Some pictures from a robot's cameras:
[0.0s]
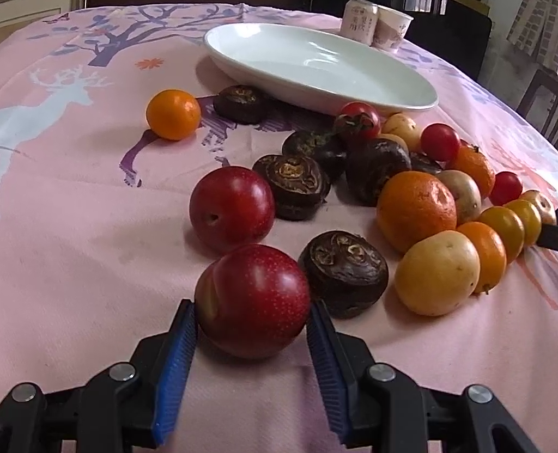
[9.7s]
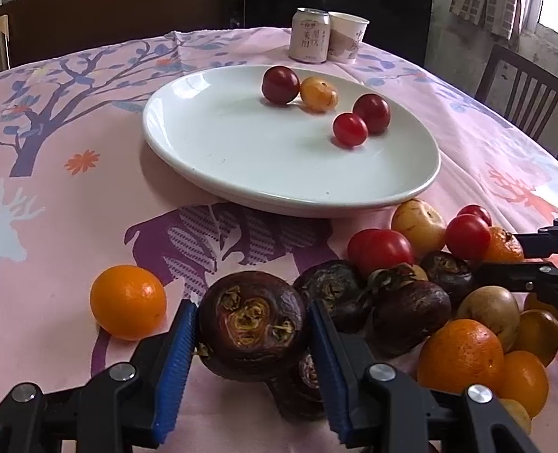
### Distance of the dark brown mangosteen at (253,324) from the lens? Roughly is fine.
Somewhere near 0.11 meters.

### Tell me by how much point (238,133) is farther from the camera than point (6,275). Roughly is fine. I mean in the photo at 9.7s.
0.14 meters behind.

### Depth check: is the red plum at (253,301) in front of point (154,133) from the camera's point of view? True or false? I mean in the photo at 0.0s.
True

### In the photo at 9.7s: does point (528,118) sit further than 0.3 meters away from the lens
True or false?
True

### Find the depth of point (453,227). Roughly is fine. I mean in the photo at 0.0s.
Estimated at 0.16 meters.

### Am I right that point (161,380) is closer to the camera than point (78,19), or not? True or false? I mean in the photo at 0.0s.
True

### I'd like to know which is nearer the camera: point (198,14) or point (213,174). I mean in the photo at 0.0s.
Closer: point (213,174)

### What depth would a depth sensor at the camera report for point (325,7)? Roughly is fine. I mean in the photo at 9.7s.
It's about 1.12 meters away.

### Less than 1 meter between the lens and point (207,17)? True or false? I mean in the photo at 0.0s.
True

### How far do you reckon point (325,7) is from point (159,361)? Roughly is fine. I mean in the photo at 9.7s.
roughly 1.40 meters

